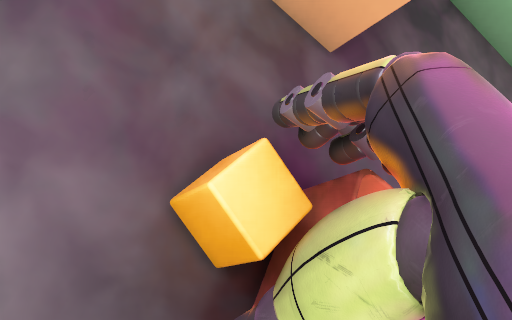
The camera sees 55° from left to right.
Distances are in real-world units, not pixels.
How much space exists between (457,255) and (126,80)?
0.576 feet

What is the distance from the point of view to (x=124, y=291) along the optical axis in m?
0.195

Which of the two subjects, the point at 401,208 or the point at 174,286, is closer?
the point at 401,208

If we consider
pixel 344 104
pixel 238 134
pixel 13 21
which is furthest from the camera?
pixel 238 134

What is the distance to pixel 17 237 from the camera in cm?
17.9

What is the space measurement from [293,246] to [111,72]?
11.4 centimetres

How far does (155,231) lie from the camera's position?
209 millimetres

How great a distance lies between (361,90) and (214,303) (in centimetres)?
11.8

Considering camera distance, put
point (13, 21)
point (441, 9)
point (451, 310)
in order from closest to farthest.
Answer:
point (451, 310) < point (13, 21) < point (441, 9)

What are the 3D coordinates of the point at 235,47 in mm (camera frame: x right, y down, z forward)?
(-11, -61, 263)

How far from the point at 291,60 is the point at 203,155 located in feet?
0.289

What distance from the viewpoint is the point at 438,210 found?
9.0cm

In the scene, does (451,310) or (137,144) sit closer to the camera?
(451,310)

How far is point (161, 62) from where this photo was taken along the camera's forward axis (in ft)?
0.767

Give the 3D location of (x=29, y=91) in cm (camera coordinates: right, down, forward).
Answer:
(-9.1, -2.7, 19.6)

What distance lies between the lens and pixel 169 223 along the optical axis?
0.702ft

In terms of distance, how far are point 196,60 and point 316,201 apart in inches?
3.63

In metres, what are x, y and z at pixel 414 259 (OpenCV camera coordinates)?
(0.030, 0.019, 0.093)

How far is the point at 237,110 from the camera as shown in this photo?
9.91 inches

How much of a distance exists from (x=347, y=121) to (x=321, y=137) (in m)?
0.050

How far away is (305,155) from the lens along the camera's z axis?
0.886 feet

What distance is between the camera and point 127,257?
0.200 metres

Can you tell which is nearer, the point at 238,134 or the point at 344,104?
the point at 344,104
